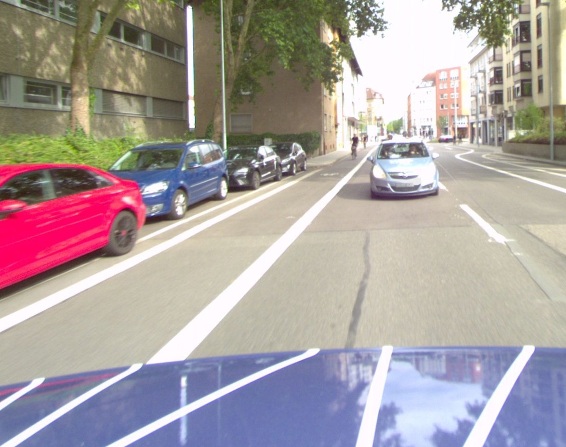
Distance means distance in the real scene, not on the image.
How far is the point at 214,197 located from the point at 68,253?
226 inches

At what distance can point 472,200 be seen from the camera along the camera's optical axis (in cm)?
976

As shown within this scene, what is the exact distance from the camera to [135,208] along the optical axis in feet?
24.2

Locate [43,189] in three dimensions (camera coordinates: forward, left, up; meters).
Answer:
(5.86, 2.71, 0.48)

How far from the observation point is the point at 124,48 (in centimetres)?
2310

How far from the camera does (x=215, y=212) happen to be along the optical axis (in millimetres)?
11067

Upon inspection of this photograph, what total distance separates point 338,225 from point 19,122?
15.0 metres

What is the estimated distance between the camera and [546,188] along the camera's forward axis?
1127 centimetres

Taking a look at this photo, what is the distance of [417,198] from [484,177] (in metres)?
5.71

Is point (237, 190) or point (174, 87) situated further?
point (174, 87)

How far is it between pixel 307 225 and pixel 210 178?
376 cm

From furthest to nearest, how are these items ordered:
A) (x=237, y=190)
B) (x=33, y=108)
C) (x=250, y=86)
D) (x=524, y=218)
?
(x=250, y=86) > (x=33, y=108) > (x=237, y=190) > (x=524, y=218)

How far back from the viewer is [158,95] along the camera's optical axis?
2652 centimetres

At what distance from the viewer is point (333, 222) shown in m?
8.44

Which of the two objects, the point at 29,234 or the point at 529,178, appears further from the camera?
the point at 529,178

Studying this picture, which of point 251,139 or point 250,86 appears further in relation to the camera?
point 250,86

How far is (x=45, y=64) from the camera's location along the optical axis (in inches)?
736

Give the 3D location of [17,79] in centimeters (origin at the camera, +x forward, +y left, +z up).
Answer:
(1774, 951, 555)

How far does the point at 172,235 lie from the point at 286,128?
2613cm

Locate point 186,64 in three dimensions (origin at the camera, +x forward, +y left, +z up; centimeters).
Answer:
(2941, 632, 1083)

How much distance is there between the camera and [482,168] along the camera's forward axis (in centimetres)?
1891

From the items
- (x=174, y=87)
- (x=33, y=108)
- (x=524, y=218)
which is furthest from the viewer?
(x=174, y=87)

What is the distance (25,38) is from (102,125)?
5225 millimetres
